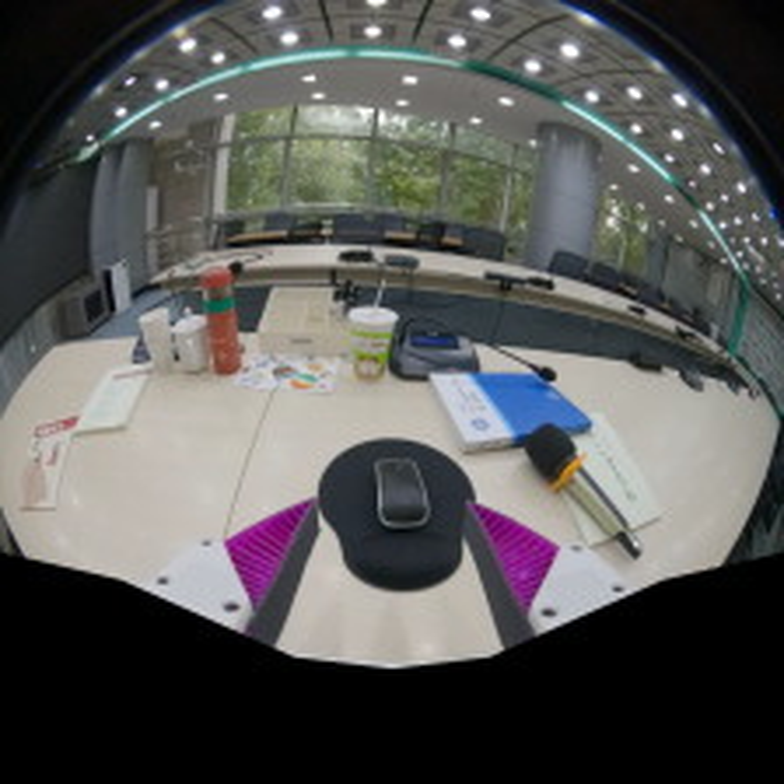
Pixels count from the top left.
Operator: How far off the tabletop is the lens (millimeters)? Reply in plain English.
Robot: The lens's height over the tabletop is 333 millimeters.
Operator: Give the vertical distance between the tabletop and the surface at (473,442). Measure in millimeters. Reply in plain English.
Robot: The surface at (473,442) is 24 millimeters above the tabletop.
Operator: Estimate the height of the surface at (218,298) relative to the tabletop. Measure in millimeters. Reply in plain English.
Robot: The surface at (218,298) is 169 millimeters above the tabletop.
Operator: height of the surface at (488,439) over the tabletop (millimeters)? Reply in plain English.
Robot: Relative to the tabletop, the height of the surface at (488,439) is 26 millimeters.
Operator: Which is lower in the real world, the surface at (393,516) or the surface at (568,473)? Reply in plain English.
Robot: The one that's lower is the surface at (393,516).
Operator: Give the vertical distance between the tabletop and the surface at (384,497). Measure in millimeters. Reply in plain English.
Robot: Relative to the tabletop, the height of the surface at (384,497) is 34 millimeters.
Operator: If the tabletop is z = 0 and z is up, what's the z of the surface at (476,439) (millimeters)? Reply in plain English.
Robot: The surface at (476,439) is 27 millimeters above the tabletop.
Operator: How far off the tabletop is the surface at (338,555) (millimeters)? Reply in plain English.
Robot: Measured up from the tabletop, the surface at (338,555) is at 0 millimeters.
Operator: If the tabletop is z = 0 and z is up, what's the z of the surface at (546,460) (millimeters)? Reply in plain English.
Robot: Measured up from the tabletop, the surface at (546,460) is at 44 millimeters.
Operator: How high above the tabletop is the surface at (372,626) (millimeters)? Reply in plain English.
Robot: The surface at (372,626) is 0 millimeters above the tabletop.
